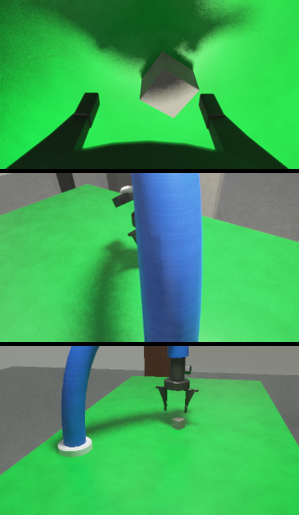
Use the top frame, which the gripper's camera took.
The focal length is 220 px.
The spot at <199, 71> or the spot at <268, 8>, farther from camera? spot at <199, 71>
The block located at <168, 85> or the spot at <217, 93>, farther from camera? spot at <217, 93>
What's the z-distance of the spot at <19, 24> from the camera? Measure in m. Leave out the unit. 0.156
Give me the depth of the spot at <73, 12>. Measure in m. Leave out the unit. 0.150
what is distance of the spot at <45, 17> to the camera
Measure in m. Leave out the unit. 0.152
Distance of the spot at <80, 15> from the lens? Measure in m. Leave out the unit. 0.151
